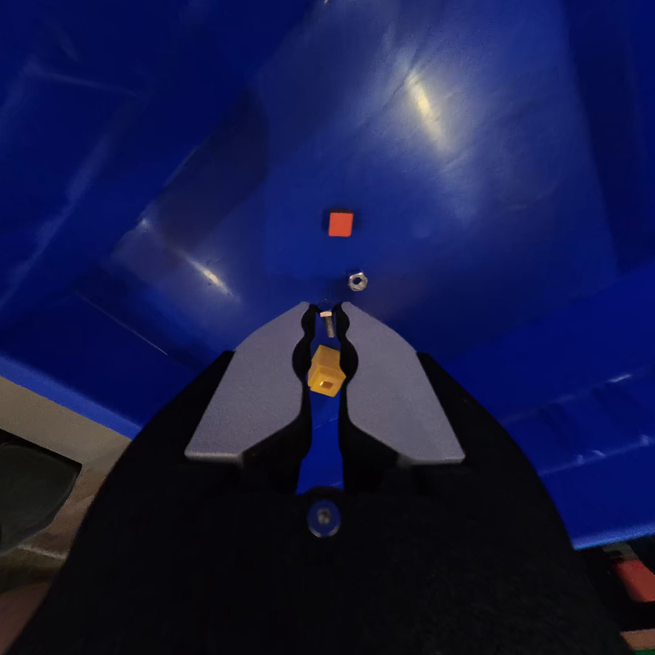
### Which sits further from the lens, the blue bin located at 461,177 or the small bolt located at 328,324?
The small bolt

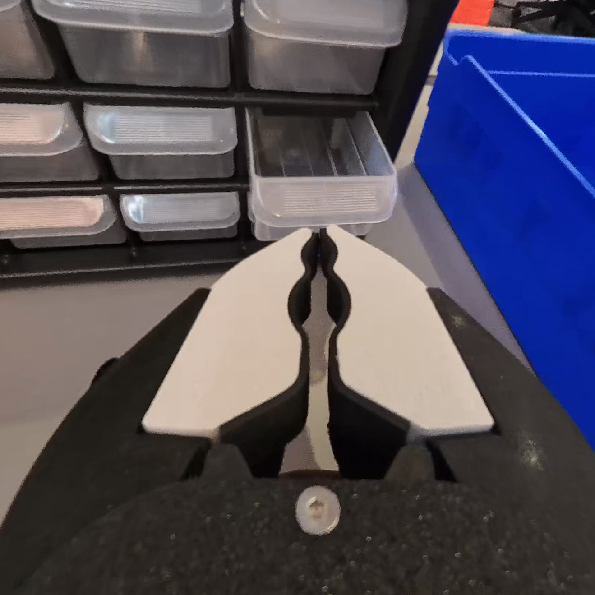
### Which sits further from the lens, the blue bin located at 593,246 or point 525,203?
Point 525,203

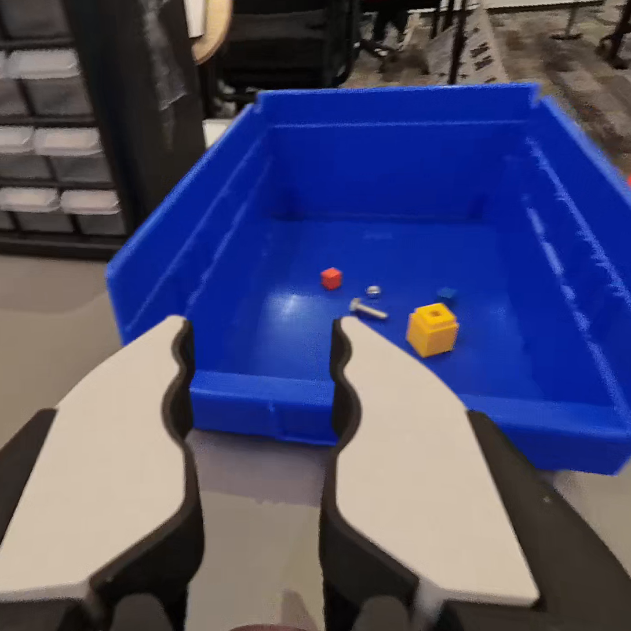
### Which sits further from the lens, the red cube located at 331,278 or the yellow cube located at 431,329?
The red cube

